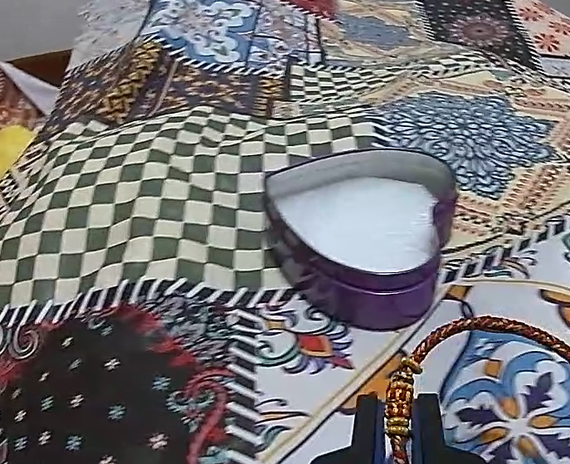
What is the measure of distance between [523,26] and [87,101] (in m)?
0.608

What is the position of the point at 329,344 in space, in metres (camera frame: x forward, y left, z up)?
(0.215, -0.019, -0.048)

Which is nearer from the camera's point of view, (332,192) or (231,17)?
(332,192)

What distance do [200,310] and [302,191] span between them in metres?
0.080

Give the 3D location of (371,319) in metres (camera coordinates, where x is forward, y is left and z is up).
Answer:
(0.219, -0.037, -0.038)

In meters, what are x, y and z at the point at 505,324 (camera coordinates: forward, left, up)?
(0.188, -0.088, -0.037)

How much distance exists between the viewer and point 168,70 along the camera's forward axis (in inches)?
18.23

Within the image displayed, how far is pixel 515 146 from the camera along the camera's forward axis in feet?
1.038

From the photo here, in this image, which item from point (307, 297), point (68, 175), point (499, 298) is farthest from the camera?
point (68, 175)

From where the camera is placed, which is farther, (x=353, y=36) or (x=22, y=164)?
(x=353, y=36)

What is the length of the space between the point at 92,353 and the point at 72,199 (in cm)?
10.6

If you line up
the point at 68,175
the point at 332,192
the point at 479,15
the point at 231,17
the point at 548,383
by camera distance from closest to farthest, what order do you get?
the point at 548,383 → the point at 332,192 → the point at 68,175 → the point at 231,17 → the point at 479,15

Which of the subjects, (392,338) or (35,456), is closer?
(35,456)

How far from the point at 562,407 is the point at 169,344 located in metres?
0.158

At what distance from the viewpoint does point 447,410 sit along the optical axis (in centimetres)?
17.4

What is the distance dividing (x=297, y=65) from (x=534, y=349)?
1.392ft

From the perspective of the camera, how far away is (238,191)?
0.990ft

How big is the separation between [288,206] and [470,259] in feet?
0.314

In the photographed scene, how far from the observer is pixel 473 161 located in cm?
30.9

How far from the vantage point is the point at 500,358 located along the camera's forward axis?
17.5 cm

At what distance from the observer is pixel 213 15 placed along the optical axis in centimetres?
53.6

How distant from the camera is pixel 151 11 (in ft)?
1.686

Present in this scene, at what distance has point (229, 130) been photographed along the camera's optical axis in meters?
0.360
